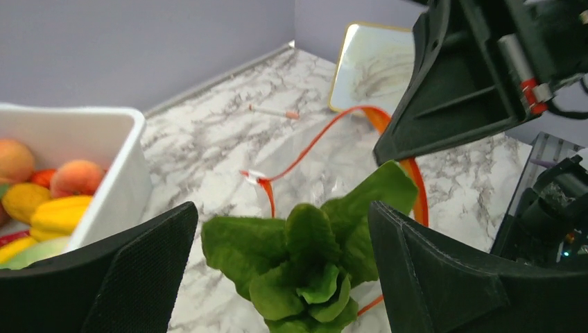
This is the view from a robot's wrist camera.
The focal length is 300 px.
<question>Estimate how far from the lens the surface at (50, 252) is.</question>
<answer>~35.9 cm</answer>
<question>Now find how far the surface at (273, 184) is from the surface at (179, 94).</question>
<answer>~38.5 cm</answer>
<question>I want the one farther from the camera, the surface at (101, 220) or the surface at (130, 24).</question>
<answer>The surface at (130, 24)</answer>
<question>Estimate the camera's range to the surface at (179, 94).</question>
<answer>~75.5 cm</answer>
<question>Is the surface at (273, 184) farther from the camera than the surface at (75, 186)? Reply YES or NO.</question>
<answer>YES</answer>
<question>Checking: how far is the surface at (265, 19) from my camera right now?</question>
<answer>~86.6 cm</answer>
